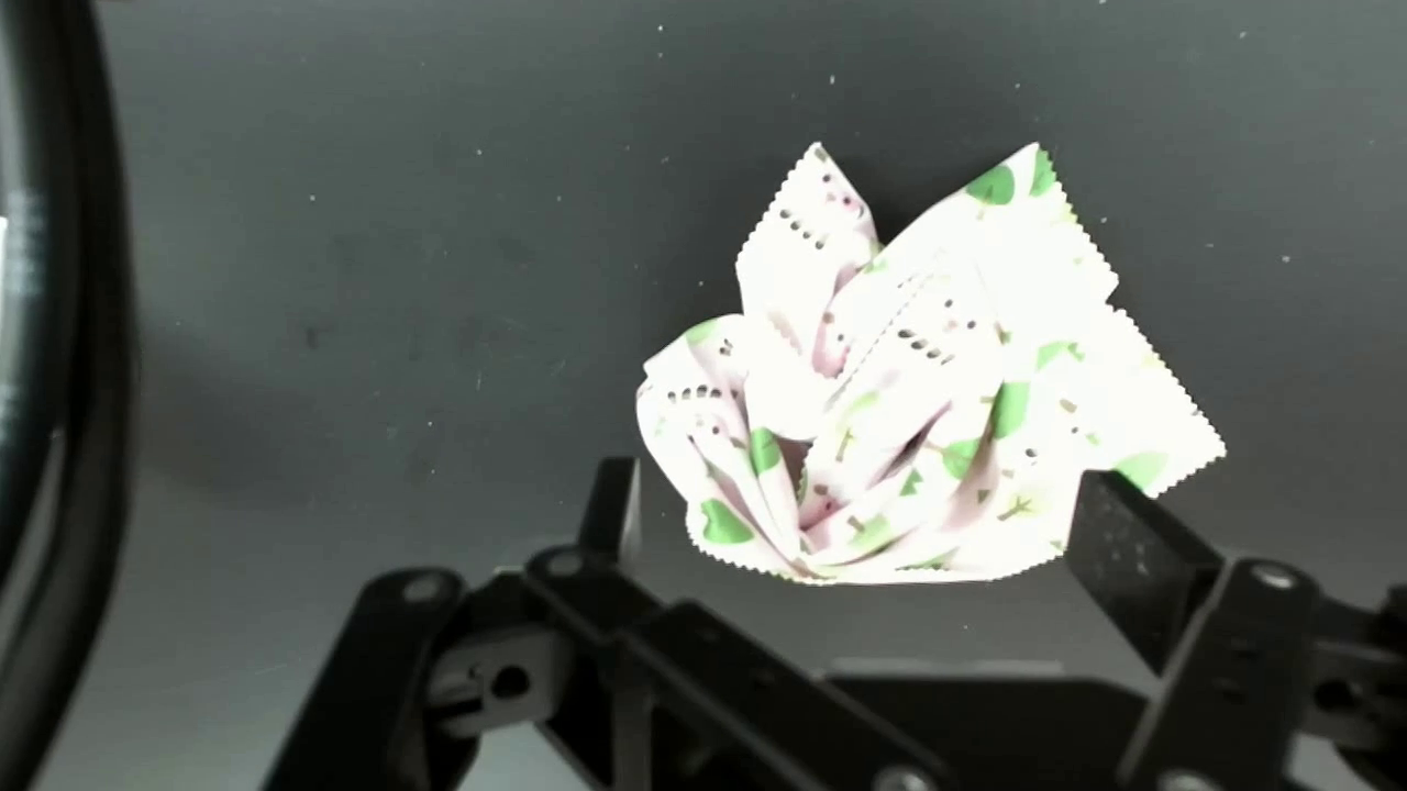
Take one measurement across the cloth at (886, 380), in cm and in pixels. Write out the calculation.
True size ~ 13.8 cm
Opposite edges: (687, 502), (1098, 252)
Size in pixels = sqrt((1098 - 687)**2 + (502 - 252)**2) = 481 px
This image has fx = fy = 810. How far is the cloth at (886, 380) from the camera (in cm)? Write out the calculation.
Depth = focal length * true size / size in pixels = 810 * 13.8 / 481 = 23.2 cm
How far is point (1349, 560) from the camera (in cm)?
26.0
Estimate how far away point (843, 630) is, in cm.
30.9
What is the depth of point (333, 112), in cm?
26.2
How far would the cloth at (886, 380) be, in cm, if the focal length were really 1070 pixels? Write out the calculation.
Depth = focal length * true size / size in pixels = 1070 * 13.8 / 481 = 30.7 cm
